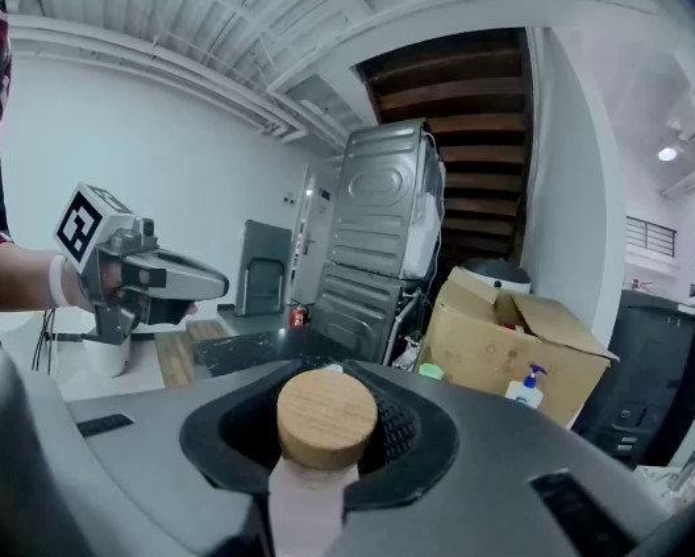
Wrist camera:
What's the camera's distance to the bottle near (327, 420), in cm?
6.1 cm

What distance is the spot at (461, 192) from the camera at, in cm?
183.1 cm

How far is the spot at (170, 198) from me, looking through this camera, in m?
1.372 m

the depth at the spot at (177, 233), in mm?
1499 mm

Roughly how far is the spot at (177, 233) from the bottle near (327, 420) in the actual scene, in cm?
222.5 cm

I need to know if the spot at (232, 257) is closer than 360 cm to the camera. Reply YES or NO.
YES

